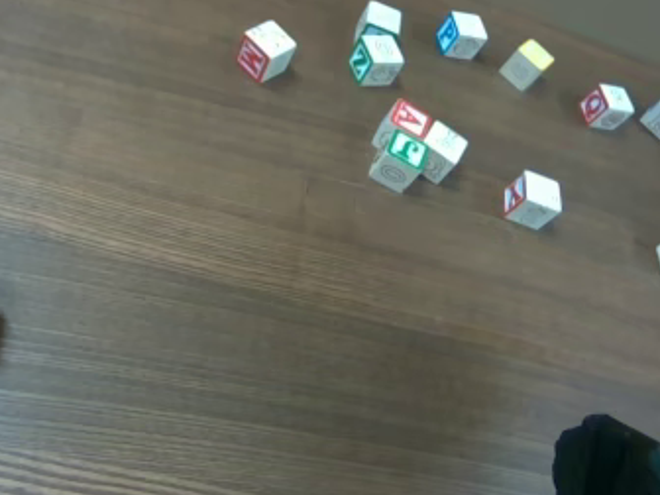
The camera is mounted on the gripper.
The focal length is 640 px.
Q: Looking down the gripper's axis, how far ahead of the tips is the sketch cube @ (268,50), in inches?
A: 16in
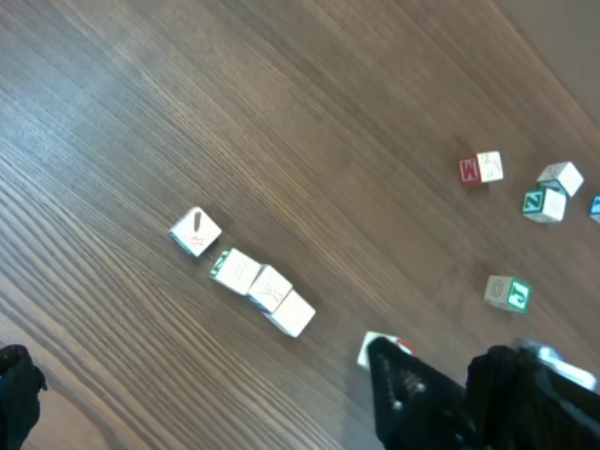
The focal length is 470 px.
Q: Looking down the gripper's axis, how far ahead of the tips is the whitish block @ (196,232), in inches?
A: 10in
